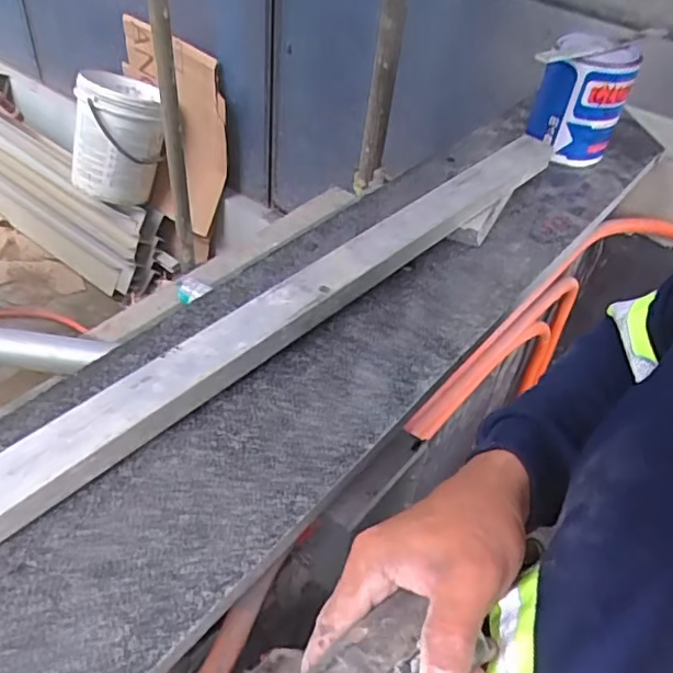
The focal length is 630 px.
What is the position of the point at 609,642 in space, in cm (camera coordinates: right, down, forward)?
(11.0, 12.4, 25.3)

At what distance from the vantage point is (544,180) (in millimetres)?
759

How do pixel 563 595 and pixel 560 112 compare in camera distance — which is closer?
pixel 563 595

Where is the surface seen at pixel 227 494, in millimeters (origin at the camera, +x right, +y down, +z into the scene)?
(-70, 102, 400)

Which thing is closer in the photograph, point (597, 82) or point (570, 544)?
point (570, 544)

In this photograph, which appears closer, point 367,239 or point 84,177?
point 367,239

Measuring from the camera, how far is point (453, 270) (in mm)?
611

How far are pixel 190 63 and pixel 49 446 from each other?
6.808ft

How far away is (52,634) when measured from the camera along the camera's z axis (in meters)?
0.329

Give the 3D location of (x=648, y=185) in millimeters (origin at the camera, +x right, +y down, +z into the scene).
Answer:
(446, -216, 906)

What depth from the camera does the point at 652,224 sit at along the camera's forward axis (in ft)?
3.031

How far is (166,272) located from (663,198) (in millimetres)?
1799

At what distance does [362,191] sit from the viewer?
1513mm

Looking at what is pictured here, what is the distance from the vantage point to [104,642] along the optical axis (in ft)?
1.080

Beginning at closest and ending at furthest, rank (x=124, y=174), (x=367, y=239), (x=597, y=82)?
(x=367, y=239) < (x=597, y=82) < (x=124, y=174)

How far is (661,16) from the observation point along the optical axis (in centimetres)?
91.9

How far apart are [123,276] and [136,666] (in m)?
2.135

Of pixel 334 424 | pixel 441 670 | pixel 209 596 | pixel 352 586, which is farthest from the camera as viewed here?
pixel 334 424

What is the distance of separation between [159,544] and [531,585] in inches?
8.35

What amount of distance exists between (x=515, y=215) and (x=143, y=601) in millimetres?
545

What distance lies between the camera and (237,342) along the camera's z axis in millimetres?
451

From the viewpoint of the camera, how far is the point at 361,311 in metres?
0.542

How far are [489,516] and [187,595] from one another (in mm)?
175
